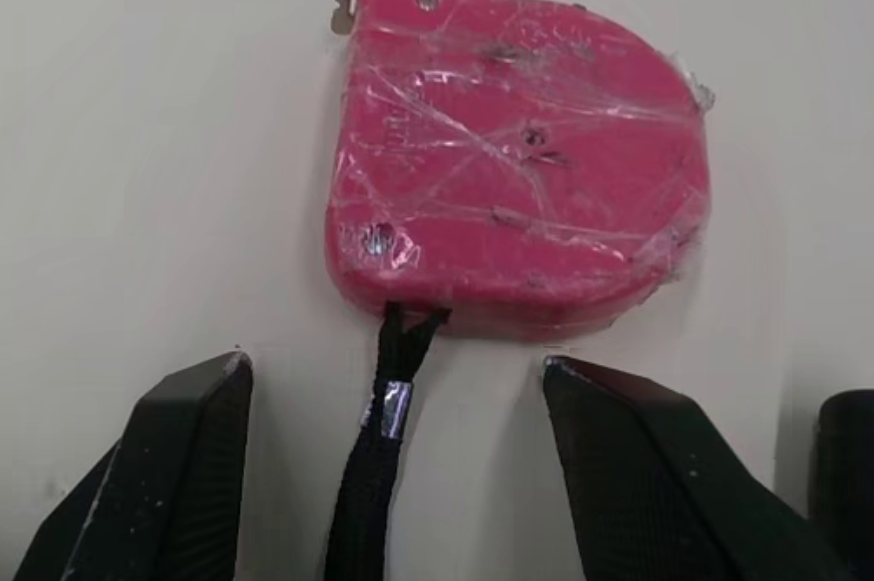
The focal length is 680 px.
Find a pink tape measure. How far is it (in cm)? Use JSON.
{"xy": [512, 164], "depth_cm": 10.5}
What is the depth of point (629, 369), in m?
0.110
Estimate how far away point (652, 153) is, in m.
0.105
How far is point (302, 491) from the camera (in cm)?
10.0
